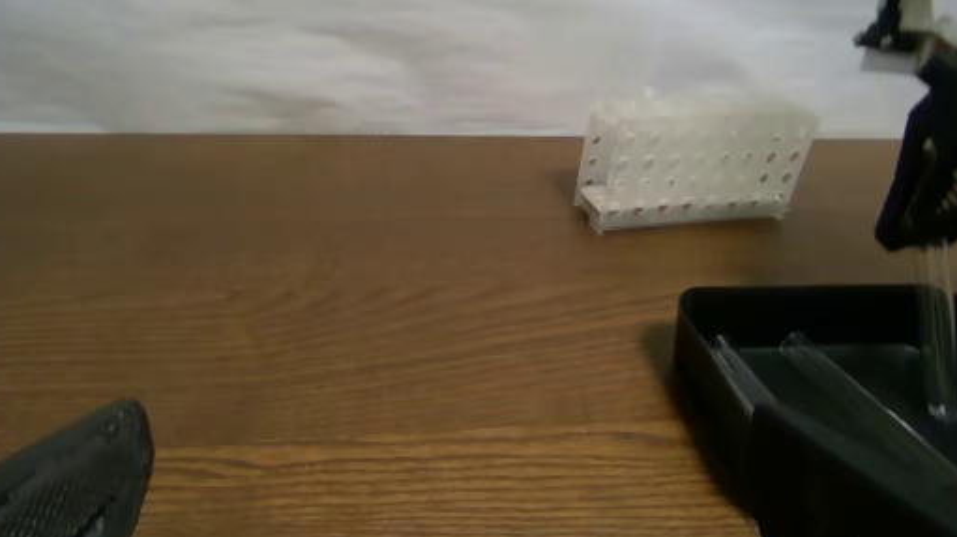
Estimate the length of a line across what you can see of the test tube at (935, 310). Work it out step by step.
Real span ≈ 9.8 cm
Edges: (929, 245), (946, 422)
Span in pixels = sqrt((946 - 929)^2 + (422 - 245)^2) = 178 px
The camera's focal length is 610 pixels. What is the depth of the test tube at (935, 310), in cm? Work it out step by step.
Distance from the camera = focal length * real span / span in pixels = 610 * 9.8 / 178 = 33.6 cm
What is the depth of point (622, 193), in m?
0.47
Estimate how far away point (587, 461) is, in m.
0.30
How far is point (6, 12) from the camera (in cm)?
53.9
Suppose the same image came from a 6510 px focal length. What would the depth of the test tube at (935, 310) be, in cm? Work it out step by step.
Distance from the camera = focal length * real span / span in pixels = 6510 * 9.8 / 178 = 358.4 cm
